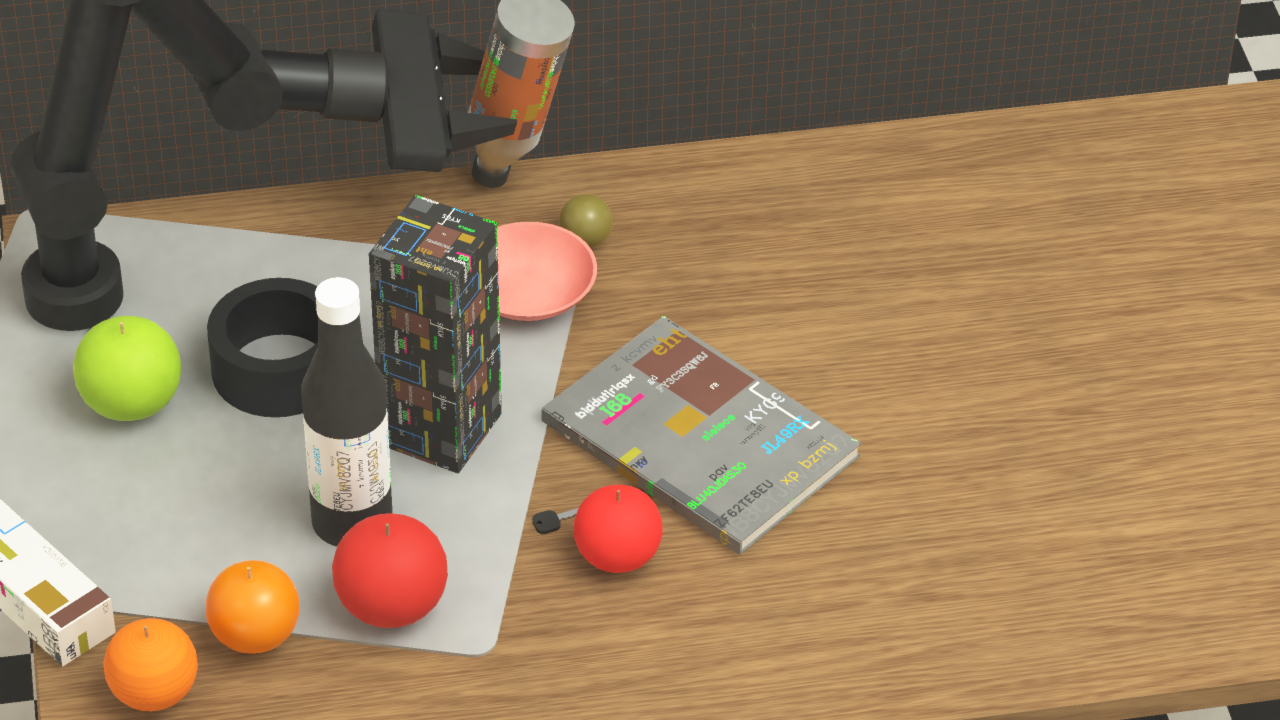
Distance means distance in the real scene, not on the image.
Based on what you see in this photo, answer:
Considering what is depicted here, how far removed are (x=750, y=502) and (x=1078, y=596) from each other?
250 millimetres

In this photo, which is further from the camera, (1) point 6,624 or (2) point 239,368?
(1) point 6,624

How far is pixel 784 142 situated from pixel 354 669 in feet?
2.147

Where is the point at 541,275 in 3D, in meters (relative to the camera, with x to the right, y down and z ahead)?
(-0.078, -0.067, 2.871)

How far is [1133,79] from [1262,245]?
1.710ft

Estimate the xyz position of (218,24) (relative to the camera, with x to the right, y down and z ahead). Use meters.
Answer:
(-0.319, -0.254, 2.754)

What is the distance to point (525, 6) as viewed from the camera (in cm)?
283.1

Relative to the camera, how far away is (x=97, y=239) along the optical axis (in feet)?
9.518

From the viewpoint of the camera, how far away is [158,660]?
2.522m

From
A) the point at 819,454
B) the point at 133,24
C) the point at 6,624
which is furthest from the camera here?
the point at 6,624

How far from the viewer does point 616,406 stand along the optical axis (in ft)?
9.040

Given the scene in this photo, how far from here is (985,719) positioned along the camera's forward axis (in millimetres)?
2571

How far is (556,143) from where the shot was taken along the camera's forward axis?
3.338 metres

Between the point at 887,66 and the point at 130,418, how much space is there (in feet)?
3.008

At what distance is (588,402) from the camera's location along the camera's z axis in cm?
275.8

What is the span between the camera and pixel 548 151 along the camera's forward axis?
10.968ft
